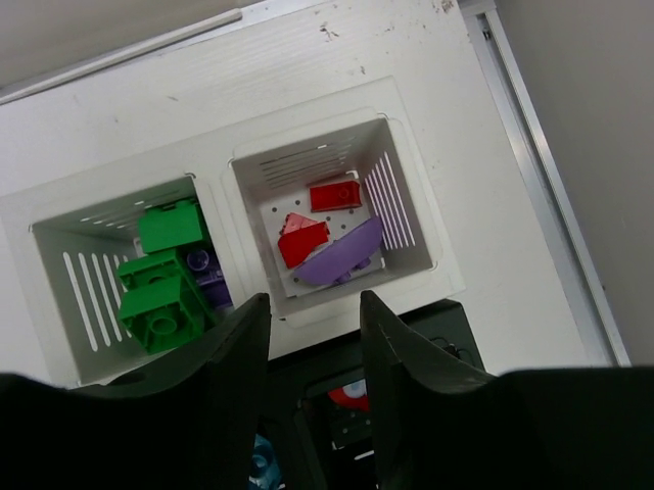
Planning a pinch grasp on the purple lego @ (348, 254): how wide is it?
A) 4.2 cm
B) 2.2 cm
B) 2.2 cm
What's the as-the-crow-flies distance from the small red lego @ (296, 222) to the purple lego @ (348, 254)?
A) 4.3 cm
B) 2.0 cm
A) 4.3 cm
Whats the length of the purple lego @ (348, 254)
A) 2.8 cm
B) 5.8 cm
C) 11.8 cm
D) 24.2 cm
B) 5.8 cm
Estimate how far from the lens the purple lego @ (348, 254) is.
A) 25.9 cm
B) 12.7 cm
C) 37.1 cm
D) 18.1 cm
A) 25.9 cm
